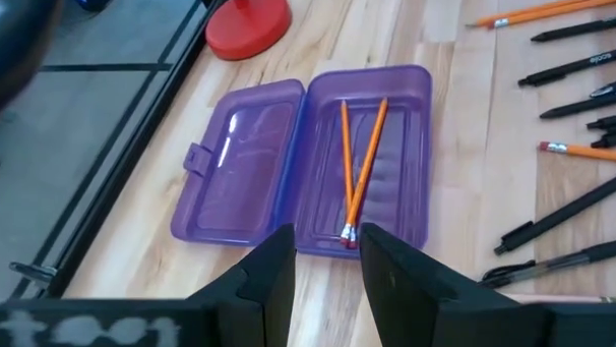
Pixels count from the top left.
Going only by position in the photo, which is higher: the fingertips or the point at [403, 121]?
the point at [403, 121]
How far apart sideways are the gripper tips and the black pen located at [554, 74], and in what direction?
right by 25.2 cm
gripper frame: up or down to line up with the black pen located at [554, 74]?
up
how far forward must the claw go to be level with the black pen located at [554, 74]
roughly 25.8 cm
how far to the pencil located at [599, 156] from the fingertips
roughly 31.4 cm
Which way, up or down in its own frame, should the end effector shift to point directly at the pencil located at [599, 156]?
down
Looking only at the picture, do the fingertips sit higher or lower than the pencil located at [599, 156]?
lower
